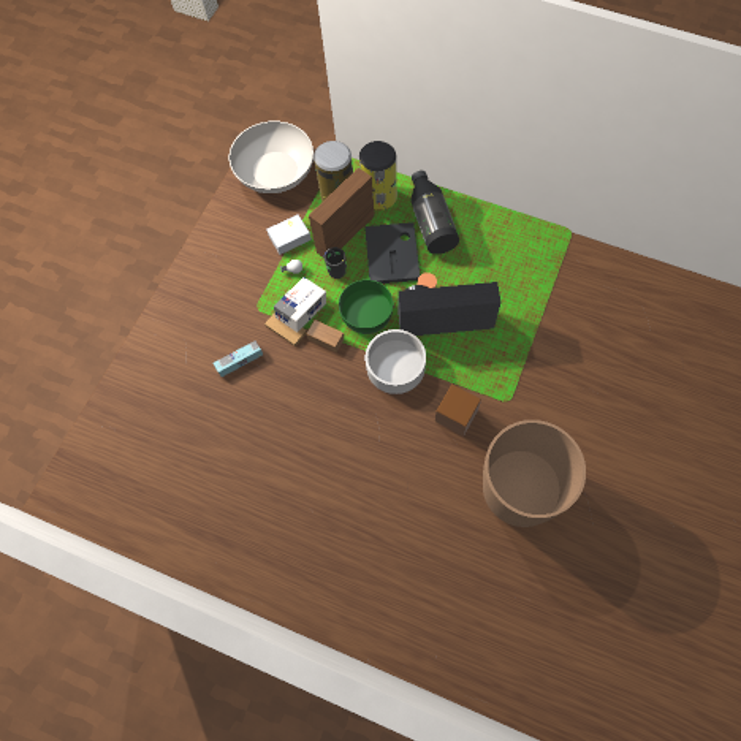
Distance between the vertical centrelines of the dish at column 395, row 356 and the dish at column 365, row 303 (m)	0.119
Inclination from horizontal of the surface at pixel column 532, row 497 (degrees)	0
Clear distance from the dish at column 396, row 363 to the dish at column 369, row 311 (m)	0.020
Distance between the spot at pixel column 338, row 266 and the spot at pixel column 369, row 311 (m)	0.096
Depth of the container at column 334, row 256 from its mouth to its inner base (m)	0.043
